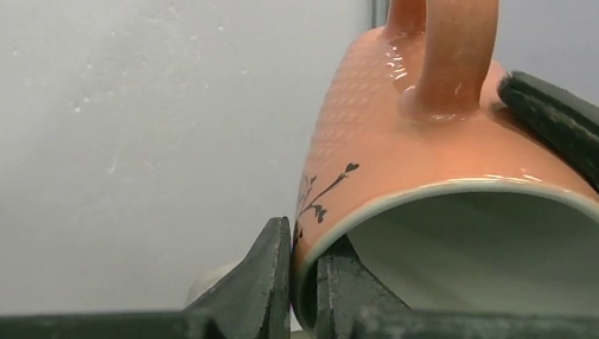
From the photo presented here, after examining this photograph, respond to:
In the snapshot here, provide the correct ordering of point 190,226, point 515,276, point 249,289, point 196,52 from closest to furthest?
point 249,289, point 515,276, point 196,52, point 190,226

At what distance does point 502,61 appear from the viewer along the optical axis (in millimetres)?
666

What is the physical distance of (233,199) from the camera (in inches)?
28.94

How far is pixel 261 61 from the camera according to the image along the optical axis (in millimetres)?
698

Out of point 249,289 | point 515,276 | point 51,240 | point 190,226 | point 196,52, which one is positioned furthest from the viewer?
point 190,226

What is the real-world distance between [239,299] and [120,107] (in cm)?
56.3

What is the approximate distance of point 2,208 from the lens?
555 mm

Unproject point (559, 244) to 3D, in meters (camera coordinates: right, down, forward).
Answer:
(0.071, 0.021, 0.138)

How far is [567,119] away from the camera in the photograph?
0.359ft

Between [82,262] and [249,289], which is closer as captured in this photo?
[249,289]

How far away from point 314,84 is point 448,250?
2.012ft

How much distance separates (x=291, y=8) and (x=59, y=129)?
335 millimetres

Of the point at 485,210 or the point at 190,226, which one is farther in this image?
the point at 190,226

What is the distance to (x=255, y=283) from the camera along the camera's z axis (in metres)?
0.097

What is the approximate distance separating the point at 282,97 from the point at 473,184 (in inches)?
25.22

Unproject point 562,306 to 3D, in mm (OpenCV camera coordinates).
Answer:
(74, 38, 140)

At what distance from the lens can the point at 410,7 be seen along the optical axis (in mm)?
153

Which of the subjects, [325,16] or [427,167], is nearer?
[427,167]

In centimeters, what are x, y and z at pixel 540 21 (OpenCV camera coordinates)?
(29.3, -18.0, 61.5)

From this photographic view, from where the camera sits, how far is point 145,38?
0.603 meters

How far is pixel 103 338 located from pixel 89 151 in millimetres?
610

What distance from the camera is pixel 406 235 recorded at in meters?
0.172

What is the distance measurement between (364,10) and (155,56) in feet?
1.095
